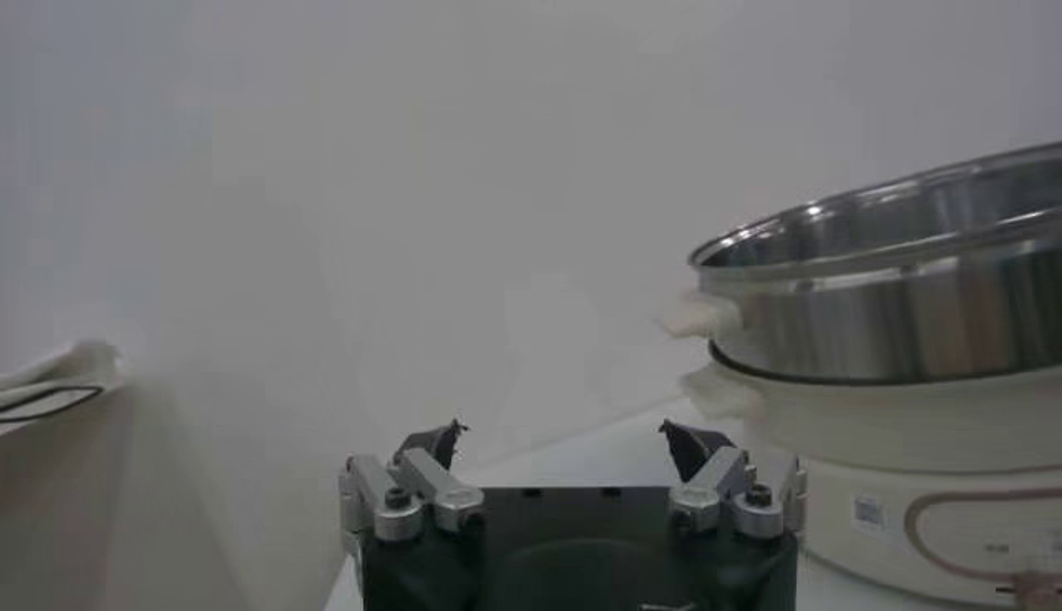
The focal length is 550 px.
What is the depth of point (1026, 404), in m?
0.26
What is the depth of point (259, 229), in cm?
61.2
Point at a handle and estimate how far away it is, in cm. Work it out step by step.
Location: (702, 314)
Edge pixels: (659, 314), (739, 314)
Size in the image = 739 - 659 = 80 px
Actual size ≈ 5.5 cm
Distance from the camera = focal length * actual size / size in the image = 550 * 5.5 / 80 = 37.8 cm
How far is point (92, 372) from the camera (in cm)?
58.4
